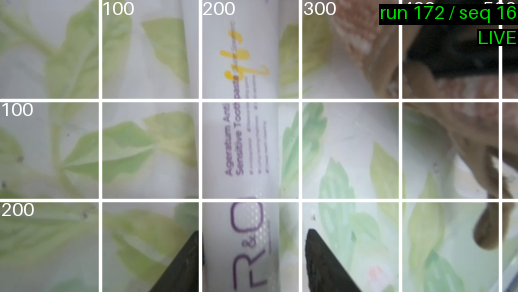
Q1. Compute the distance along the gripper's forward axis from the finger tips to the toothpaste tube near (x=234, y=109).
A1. It's 11 mm.

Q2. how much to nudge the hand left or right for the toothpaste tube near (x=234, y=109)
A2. Roughly 10 mm to the left for the toothpaste tube near (x=234, y=109).

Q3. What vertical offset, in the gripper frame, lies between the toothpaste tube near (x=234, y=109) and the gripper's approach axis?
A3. Estimate: 59 mm up.

